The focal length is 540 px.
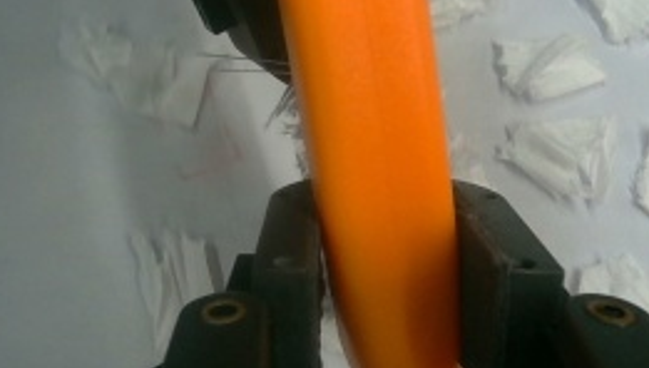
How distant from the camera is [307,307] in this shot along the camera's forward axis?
74 millimetres

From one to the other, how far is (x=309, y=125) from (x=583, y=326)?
4.8 cm

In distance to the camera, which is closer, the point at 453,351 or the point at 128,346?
the point at 453,351

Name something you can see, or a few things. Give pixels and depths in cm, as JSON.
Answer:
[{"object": "handle", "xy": [369, 123], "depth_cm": 8.2}]

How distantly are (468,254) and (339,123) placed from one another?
29mm

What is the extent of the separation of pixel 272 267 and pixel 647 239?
0.667 feet

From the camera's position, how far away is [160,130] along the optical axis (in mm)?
204

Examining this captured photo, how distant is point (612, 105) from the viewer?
0.24 metres

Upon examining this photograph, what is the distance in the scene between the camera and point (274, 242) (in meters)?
0.08

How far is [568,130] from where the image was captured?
231mm

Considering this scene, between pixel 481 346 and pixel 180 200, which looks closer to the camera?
pixel 481 346

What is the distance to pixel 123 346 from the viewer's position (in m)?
0.17

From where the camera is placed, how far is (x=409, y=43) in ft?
0.27

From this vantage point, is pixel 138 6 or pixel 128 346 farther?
pixel 138 6

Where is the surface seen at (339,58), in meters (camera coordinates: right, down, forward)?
(0.002, -0.019, 0.081)

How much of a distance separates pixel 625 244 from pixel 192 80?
0.611 ft

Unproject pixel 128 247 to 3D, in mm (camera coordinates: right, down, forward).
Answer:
(-67, 22, 186)

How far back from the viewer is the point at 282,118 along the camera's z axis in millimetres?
214
